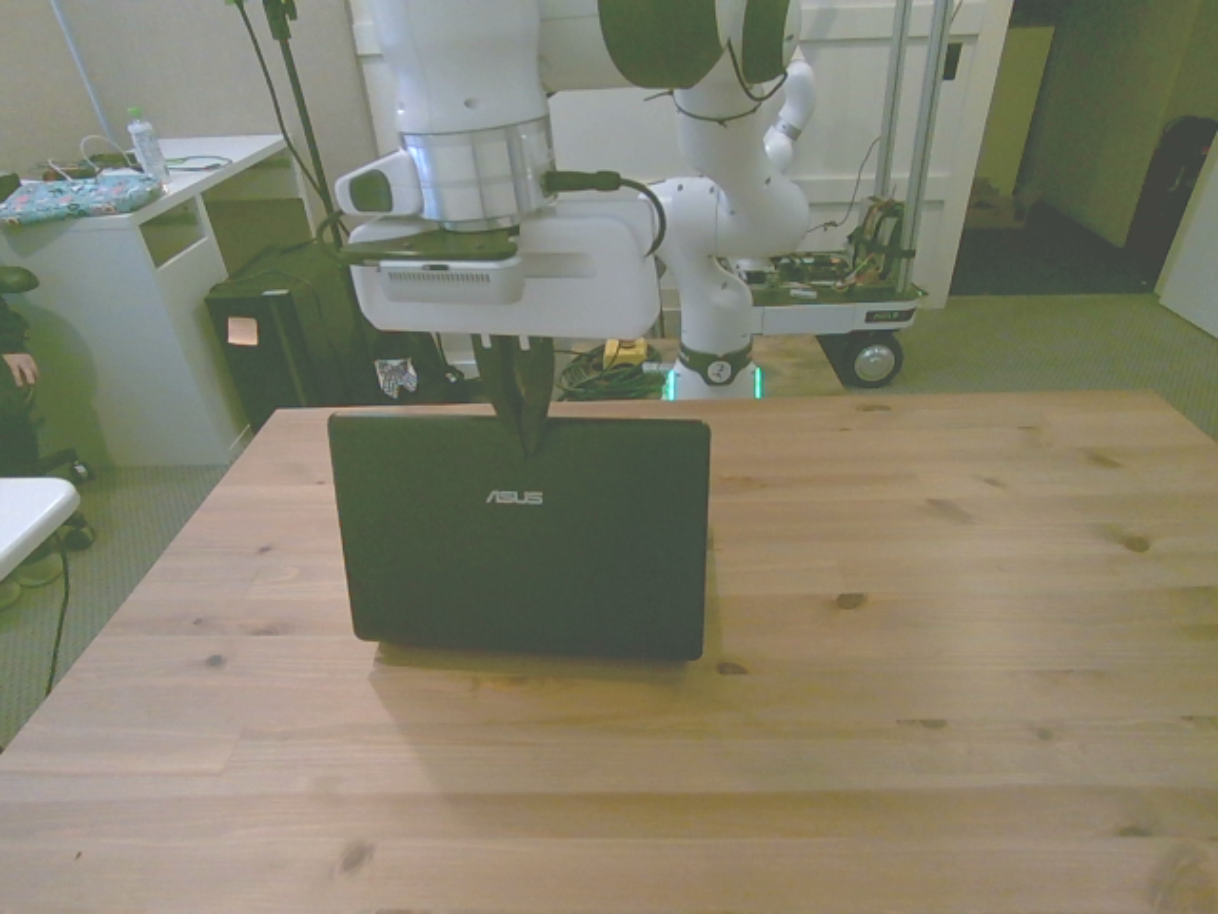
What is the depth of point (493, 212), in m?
0.41
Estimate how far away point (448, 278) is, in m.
0.47
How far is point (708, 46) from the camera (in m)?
0.42
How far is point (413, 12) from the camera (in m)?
0.36
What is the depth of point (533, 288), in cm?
45.1
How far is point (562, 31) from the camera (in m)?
0.42
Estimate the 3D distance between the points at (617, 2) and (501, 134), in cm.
9.6
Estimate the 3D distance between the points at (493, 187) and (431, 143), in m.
0.04
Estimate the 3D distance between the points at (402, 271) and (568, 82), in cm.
15.4
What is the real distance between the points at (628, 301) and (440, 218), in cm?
11.6
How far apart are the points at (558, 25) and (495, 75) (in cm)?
6.7
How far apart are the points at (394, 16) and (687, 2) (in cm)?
15.2
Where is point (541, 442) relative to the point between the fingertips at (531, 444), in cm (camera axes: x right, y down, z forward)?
0.8, -0.1, -0.8
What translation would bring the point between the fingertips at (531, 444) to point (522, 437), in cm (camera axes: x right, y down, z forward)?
-0.6, -0.5, -1.2
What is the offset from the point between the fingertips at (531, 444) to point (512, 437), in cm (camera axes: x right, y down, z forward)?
-1.2, -0.5, -1.3
